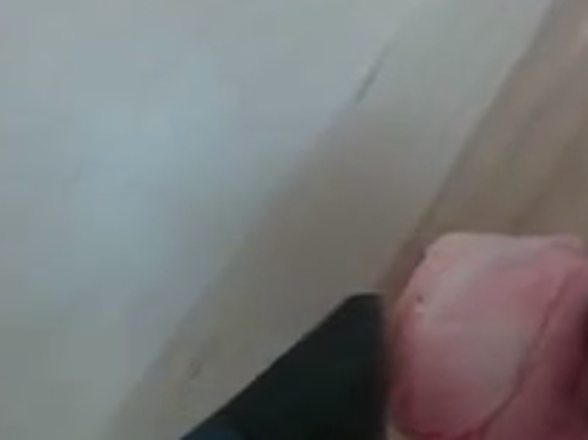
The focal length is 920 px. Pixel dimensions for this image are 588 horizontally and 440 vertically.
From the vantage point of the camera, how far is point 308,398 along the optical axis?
0.256 feet

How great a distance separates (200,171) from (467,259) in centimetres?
3.6

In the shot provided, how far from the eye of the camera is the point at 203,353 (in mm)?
118

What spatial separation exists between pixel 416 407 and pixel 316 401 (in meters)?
0.028

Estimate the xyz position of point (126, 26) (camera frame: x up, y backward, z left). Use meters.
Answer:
(0.024, -0.118, 0.021)

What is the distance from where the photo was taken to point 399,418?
104 millimetres

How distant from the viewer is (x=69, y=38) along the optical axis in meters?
0.118

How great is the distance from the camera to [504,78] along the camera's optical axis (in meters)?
0.119

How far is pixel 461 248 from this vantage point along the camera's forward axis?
0.108 metres

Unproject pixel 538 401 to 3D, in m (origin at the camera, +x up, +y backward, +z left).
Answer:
(-0.020, -0.100, -0.027)

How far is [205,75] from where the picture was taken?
0.388 ft

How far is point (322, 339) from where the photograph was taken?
9.3cm

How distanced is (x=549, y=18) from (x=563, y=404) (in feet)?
0.168

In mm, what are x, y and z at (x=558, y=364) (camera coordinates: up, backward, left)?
(-16, -100, -29)

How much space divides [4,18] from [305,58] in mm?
38

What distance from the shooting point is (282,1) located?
119 mm

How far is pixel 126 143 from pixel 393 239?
0.036 metres
